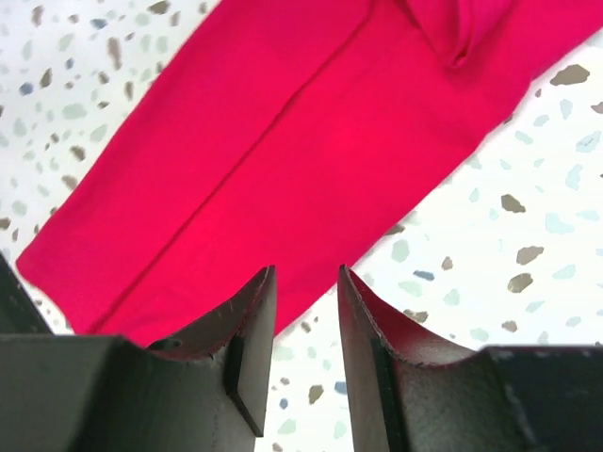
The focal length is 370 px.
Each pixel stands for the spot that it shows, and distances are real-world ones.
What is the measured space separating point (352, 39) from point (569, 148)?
7.19 inches

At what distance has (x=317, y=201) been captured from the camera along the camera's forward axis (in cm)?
30.6

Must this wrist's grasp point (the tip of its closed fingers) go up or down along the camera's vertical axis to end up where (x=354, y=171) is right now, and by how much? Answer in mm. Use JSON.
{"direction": "up", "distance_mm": 66}

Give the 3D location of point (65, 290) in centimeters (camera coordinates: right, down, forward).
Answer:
(-24.2, 5.8, 36.4)

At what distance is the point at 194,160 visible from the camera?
32.9cm

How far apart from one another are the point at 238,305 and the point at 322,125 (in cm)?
22.8

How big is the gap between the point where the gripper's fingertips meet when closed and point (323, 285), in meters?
0.16

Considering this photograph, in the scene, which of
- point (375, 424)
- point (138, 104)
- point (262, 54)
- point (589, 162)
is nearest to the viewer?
point (375, 424)

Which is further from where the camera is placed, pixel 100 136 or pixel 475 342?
pixel 100 136

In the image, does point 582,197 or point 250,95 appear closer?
point 582,197

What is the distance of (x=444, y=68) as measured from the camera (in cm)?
27.6

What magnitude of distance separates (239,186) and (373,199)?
115 millimetres

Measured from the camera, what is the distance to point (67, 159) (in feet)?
1.19

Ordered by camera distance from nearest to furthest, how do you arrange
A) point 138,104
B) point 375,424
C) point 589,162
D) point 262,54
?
point 375,424
point 589,162
point 262,54
point 138,104

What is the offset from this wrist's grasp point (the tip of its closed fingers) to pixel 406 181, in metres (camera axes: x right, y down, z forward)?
(0.077, -0.057, 0.140)

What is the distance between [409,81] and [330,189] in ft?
0.34

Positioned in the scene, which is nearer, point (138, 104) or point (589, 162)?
point (589, 162)

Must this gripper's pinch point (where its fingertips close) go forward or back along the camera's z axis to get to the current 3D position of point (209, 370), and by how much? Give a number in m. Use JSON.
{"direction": "back", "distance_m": 0.095}

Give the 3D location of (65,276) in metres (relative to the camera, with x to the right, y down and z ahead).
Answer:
(-0.241, 0.044, 0.363)

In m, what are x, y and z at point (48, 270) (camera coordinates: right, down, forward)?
(-0.260, 0.039, 0.365)

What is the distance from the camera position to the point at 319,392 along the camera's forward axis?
320 millimetres

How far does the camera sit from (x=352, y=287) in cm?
11.8

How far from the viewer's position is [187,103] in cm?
32.8

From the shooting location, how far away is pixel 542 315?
0.28m

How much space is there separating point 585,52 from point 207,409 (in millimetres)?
336

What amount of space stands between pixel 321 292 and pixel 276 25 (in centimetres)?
22.5

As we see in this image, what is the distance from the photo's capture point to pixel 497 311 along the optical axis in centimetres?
28.5
